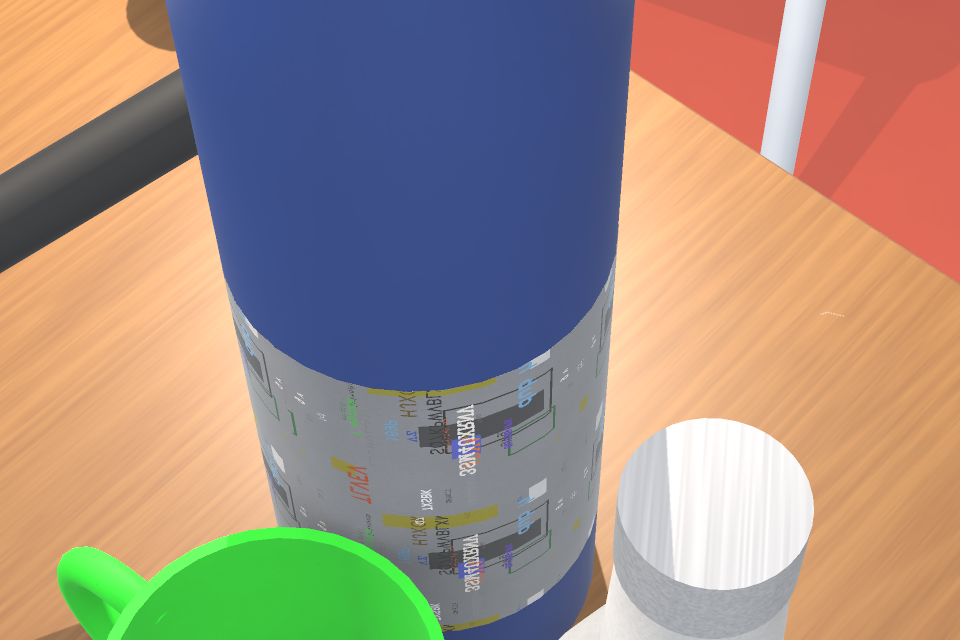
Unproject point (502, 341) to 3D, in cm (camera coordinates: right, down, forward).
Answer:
(0.5, 0.4, 38.4)

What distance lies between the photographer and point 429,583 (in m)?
0.464

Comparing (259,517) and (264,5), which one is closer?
(264,5)

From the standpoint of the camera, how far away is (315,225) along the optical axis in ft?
1.151

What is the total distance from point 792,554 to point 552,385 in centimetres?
13.1

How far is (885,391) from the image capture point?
1.882 ft

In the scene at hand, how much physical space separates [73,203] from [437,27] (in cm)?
19.1

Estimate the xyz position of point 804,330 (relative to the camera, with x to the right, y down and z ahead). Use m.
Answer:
(0.100, 0.003, 0.587)

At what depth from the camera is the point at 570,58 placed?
1.093ft

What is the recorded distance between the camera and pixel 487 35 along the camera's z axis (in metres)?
0.322

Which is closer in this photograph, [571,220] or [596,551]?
[571,220]

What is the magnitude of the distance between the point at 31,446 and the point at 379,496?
17.6cm

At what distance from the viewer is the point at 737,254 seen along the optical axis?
1.980 feet

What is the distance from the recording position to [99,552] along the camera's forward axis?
0.465m

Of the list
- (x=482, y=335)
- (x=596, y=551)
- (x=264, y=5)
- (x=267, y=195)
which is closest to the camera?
(x=264, y=5)

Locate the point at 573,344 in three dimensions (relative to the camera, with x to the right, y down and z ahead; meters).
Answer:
(0.020, 0.005, 0.406)

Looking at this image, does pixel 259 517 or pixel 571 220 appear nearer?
pixel 571 220

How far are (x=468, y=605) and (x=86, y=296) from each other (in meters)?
0.189

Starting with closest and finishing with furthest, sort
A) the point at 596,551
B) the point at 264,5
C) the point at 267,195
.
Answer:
the point at 264,5 < the point at 267,195 < the point at 596,551

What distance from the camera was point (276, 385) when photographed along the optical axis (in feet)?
1.360

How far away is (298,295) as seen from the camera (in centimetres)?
37.4

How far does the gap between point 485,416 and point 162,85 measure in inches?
5.62

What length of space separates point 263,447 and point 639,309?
0.555 feet
